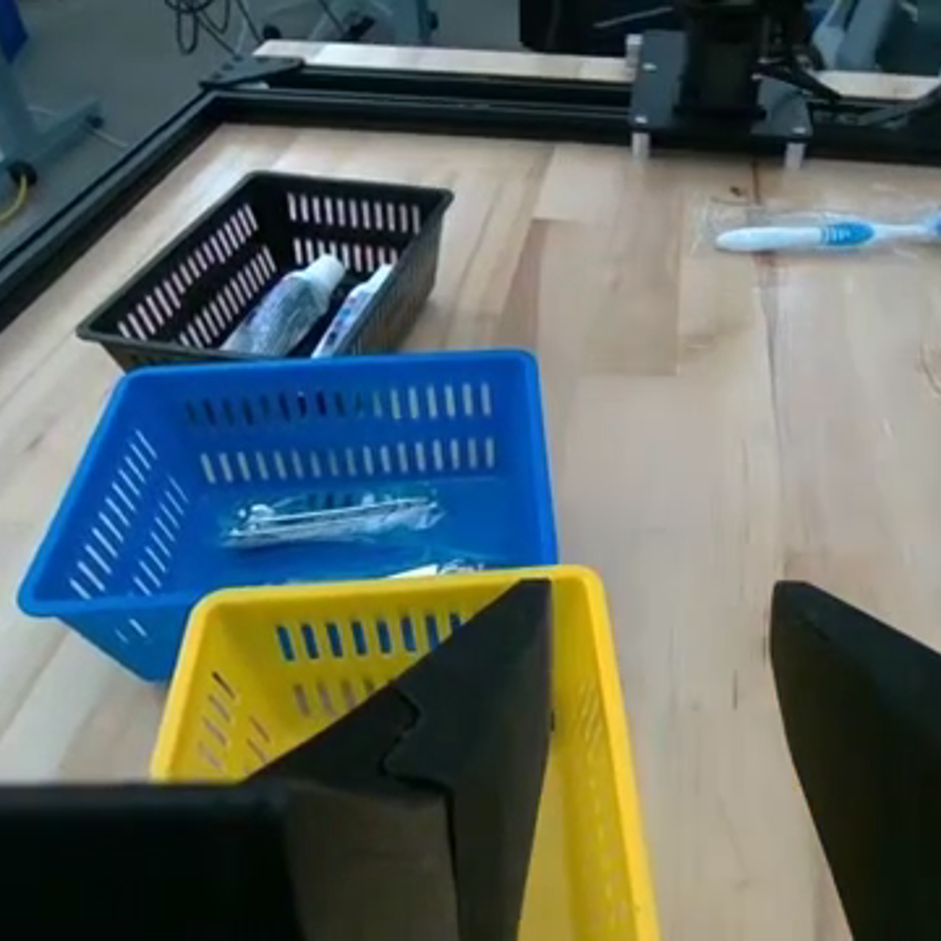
left/right + up/down from the tool axis to the yellow bin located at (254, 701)
Use millimetres. left 109, then down 91
left/right + up/down from the tool axis to the black basket located at (288, 220)
Use millimetres. left 171, then up 31
how much do we shift the wrist sideways to center the fingers on the blue basket located at (220, 435)
Use millimetres. left 154
After a 200 millimeters push forward along its pointing axis, is the end effector still shy of the black basket located at (288, 220)? Reply YES or NO. YES.
How far must I push the gripper forward so the fingertips line up with the yellow bin, in millimetres? Just the number. 114
